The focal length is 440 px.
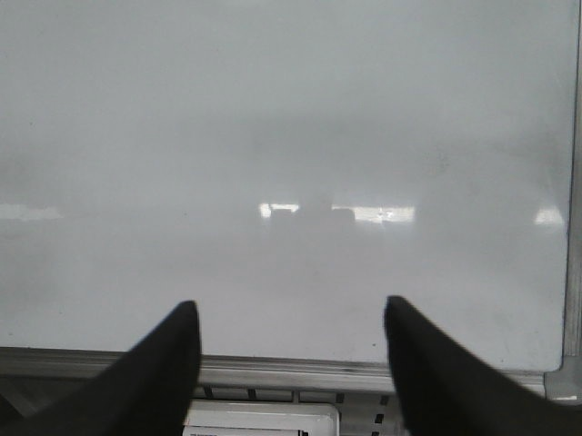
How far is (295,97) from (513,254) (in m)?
0.166

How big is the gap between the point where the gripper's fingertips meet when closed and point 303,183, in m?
0.168

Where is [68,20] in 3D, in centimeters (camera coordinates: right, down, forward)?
(-13.9, -11.6, 27.6)

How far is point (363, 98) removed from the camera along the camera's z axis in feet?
0.896

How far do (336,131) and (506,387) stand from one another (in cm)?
21.7

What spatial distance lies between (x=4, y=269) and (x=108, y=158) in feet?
0.332

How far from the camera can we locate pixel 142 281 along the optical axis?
0.944 ft

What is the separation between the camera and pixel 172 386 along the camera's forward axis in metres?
0.086

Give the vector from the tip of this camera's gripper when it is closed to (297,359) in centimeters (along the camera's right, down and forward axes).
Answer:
(0.1, 6.5, 17.0)

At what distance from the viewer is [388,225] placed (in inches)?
10.97

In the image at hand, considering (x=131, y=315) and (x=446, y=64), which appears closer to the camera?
(x=446, y=64)

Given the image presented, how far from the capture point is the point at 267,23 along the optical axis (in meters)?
0.271

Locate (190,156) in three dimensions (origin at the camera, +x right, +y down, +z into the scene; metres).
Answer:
(-0.065, -0.033, 0.280)

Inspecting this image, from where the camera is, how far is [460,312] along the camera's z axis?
28.1 cm

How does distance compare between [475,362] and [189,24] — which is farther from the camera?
[189,24]

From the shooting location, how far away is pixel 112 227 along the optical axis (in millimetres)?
286

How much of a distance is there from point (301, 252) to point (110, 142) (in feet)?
0.456

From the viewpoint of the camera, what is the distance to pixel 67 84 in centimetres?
28.0

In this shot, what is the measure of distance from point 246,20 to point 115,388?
0.244 m

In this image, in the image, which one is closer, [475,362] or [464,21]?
[475,362]

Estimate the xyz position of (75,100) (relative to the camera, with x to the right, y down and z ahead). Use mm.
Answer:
(-137, -68, 280)

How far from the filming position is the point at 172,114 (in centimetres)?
27.9

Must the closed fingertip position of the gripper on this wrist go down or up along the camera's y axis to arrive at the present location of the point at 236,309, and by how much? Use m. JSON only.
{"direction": "down", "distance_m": 0.033}

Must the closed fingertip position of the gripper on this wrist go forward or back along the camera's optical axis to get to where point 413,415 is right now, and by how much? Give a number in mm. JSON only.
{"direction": "back", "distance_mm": 25}

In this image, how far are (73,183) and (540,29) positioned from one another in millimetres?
300
